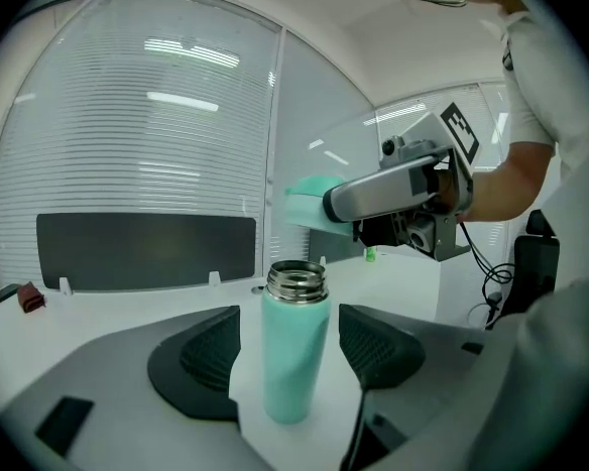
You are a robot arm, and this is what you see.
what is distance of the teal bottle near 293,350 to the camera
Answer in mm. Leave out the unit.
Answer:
111
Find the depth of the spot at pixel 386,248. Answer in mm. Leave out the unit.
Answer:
1305
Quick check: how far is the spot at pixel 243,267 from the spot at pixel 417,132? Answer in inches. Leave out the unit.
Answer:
24.0
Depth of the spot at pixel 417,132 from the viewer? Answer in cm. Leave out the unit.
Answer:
10.9
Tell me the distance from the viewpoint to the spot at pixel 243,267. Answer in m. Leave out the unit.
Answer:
0.574
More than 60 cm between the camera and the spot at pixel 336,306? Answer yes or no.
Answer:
no
